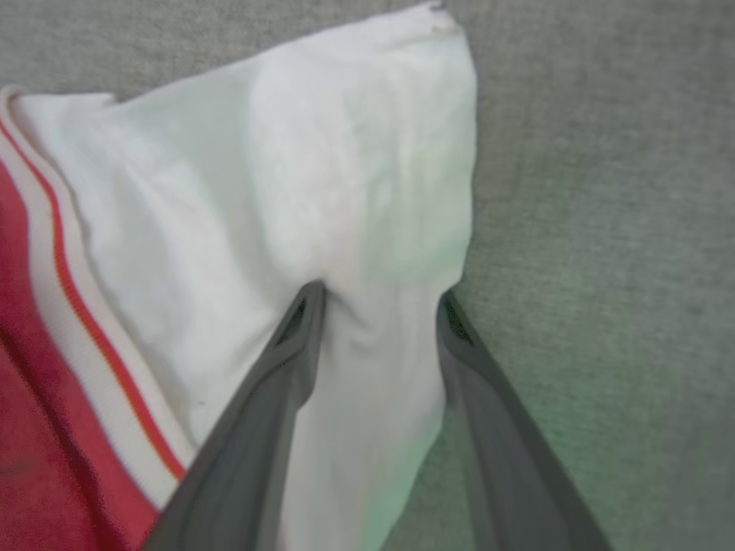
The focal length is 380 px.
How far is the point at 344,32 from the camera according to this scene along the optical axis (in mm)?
82

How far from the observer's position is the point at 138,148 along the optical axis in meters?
0.10

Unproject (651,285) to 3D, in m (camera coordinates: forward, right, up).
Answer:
(0.082, 0.064, -0.002)

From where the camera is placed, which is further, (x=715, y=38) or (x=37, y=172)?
(x=37, y=172)

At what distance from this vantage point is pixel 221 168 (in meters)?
0.10

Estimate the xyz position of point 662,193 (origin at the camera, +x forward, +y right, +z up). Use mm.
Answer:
(79, 64, 18)

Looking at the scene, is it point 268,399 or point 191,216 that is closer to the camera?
point 268,399

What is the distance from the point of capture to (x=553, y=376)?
0.293ft

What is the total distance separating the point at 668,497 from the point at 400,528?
71 millimetres

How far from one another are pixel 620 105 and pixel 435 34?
42mm

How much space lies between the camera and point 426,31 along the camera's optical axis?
0.259ft

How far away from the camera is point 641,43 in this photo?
0.245 ft

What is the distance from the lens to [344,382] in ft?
0.33

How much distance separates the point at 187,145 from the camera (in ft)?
0.31

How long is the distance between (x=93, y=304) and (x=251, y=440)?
0.07 meters

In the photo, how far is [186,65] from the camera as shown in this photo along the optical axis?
8.8 centimetres

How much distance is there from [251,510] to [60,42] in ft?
0.39

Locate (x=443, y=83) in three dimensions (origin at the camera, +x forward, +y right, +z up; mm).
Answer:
(81, 17, 42)

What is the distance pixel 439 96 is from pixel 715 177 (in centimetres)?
6.2

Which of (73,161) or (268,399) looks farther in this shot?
(73,161)
